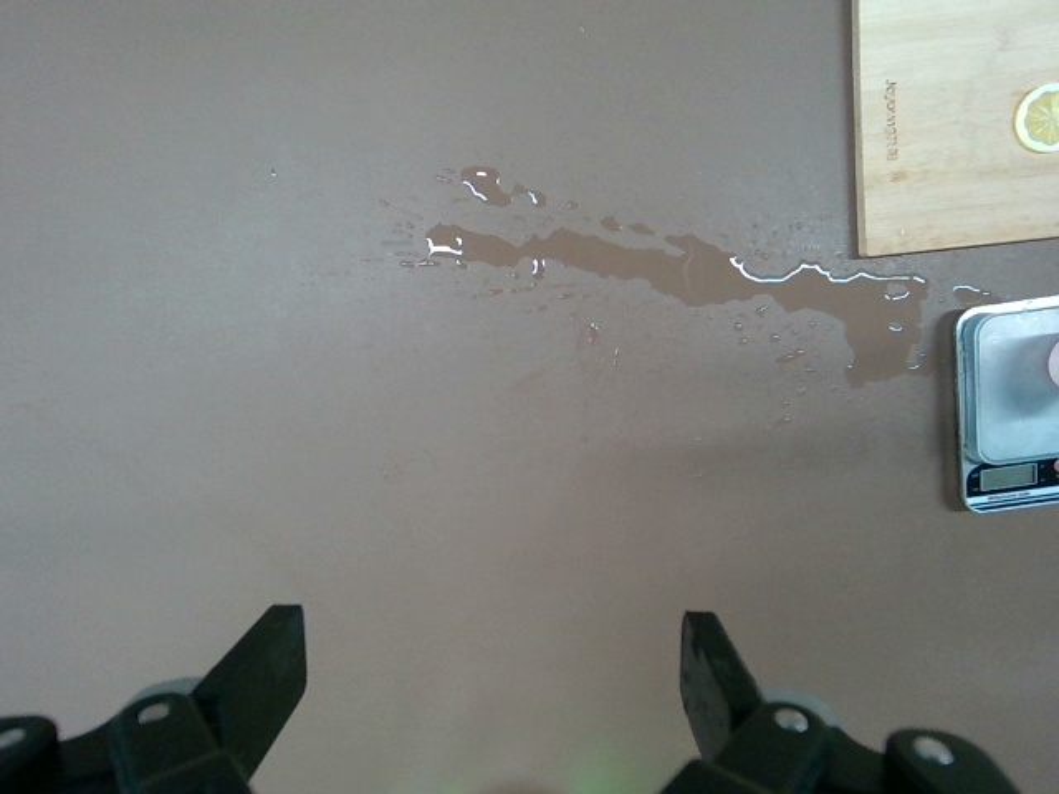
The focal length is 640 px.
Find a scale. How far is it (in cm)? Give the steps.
Pixel: (1005, 339)
Edge pixels: (1006, 303), (1006, 508)
Apparent size = 508 - 303 = 205 px
Real size ≈ 20.2 cm
Depth = focal length · real size / apparent size = 640 · 20.2 / 205 = 63.1 cm
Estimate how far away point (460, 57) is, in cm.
58.4
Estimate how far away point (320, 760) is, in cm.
69.6
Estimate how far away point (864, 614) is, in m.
0.668
